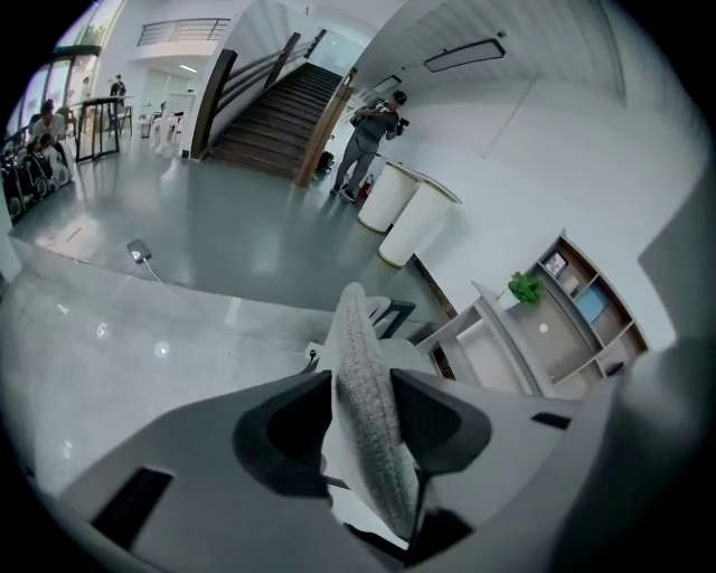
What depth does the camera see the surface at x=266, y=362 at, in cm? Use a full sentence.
The z-distance from the camera to the surface at x=266, y=362 is 69 centimeters.

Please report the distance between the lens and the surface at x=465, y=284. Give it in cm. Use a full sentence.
The camera is separated from the surface at x=465, y=284 by 121 centimeters.

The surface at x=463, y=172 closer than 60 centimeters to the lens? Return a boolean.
False

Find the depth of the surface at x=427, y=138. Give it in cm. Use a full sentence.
Looking through the camera, the surface at x=427, y=138 is about 179 centimeters away.

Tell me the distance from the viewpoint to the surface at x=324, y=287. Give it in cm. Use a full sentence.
In this image, the depth of the surface at x=324, y=287 is roughly 87 centimeters.

